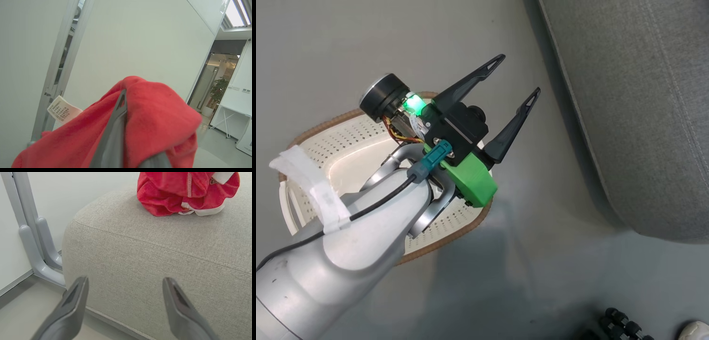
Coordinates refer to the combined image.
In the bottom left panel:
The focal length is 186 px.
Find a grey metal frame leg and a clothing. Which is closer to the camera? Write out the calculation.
Grey metal frame leg: pixel (40, 248), depth ~ 65.6 cm
Clothing: pixel (180, 181), depth ~ 29.2 cm
Depths: 29.2 < 65.6
Closer to the camera: clothing
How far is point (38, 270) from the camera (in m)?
0.645
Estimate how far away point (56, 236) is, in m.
0.716
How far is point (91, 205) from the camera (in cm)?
42.9
